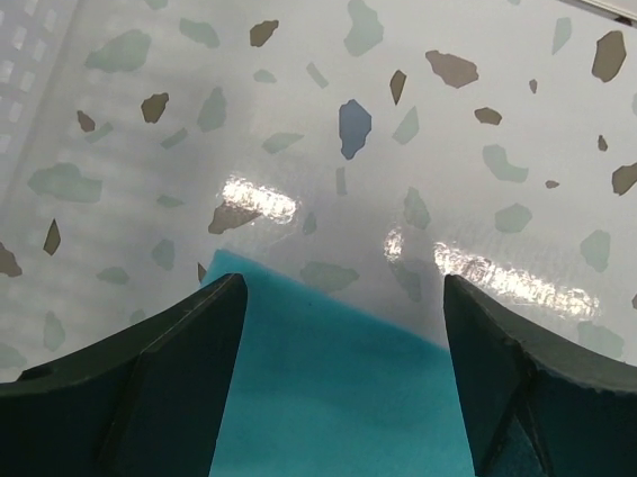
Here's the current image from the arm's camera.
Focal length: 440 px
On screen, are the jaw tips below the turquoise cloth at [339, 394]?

No.

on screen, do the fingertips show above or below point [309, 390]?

Above.

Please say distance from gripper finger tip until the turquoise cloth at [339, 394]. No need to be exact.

4 centimeters.

